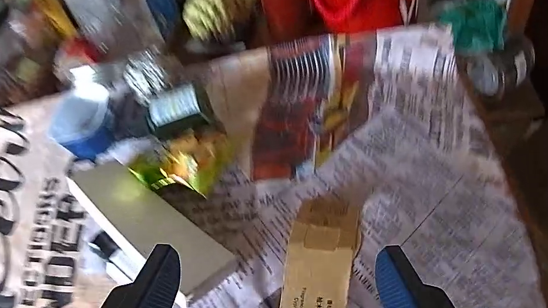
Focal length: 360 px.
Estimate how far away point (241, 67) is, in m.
0.35
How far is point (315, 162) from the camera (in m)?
0.28
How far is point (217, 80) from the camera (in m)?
0.35
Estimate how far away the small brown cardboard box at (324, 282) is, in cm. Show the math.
Actual size: about 3.9 cm
Endpoints: (283, 276), (349, 287)
Apparent size = sqrt((349 - 283)^2 + (287 - 276)^2) = 67 px
Depth = focal length * actual size / apparent size = 360 * 3.9 / 67 = 21.0 cm
